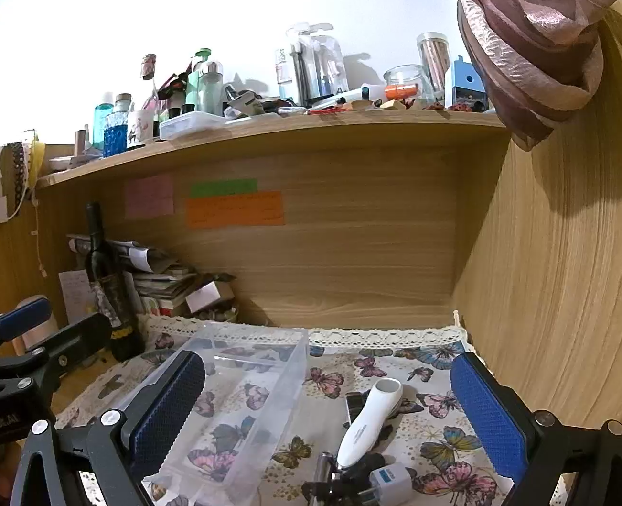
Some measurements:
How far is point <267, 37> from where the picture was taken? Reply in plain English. The depth of point <267, 37> is 48.3 centimetres.
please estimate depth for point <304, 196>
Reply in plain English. The camera depth at point <304, 196> is 53.1 centimetres.
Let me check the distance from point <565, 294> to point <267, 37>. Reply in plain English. The distance from point <565, 294> to point <267, 37> is 64.4 centimetres.
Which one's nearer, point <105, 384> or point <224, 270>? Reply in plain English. Of point <105, 384> and point <224, 270>, nearest the camera position is point <105, 384>.
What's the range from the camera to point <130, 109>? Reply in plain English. From the look of it, point <130, 109> is 38.3 centimetres from the camera.
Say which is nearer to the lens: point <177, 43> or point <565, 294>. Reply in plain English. Of the two, point <177, 43> and point <565, 294>, the one nearest the camera is point <565, 294>.
